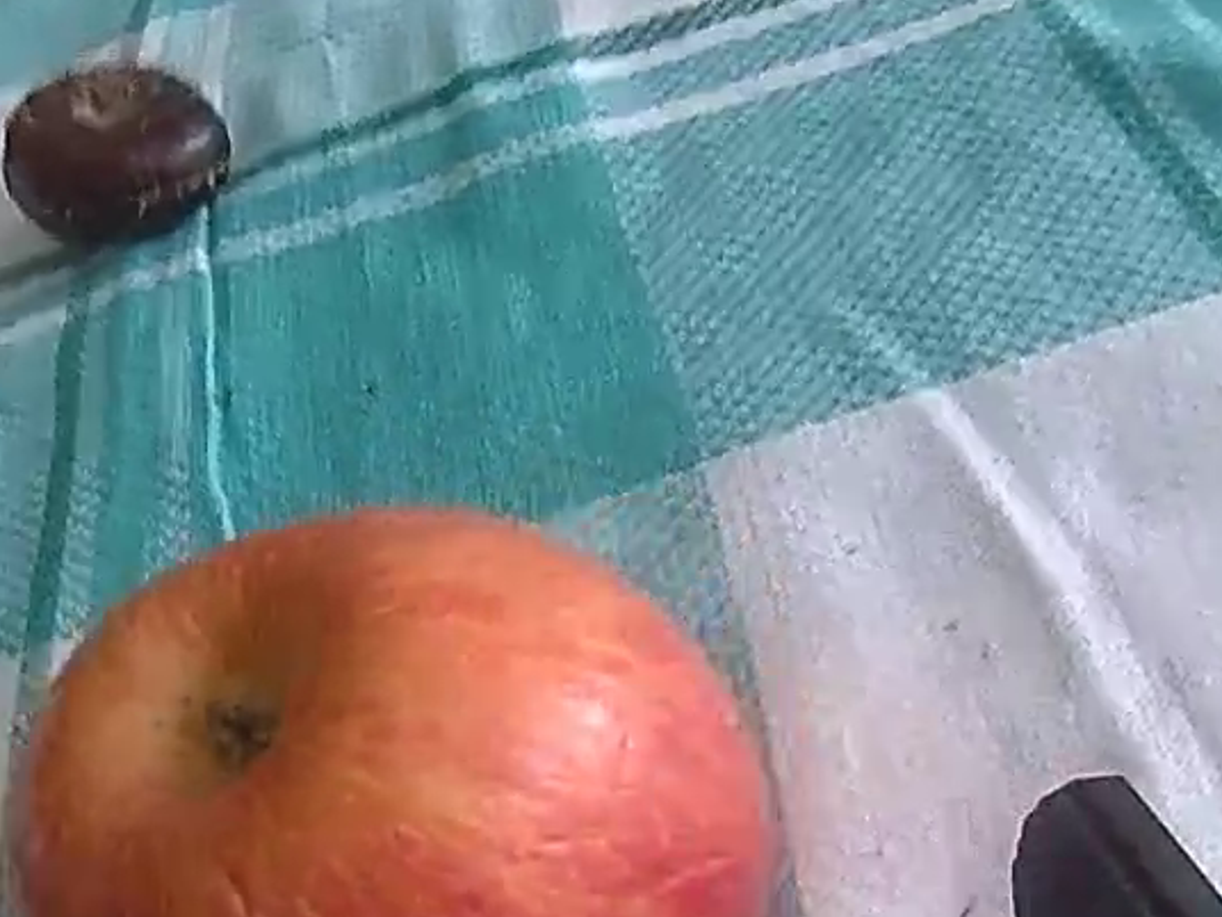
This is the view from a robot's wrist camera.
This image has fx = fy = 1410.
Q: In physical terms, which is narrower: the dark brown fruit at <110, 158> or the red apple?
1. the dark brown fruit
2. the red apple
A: 1. the dark brown fruit
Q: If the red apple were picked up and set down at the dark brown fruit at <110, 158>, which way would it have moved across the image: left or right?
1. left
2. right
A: 1. left
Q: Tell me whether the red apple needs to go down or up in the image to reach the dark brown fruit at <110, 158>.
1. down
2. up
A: 2. up
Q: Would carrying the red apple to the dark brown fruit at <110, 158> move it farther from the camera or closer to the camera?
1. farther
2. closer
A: 1. farther
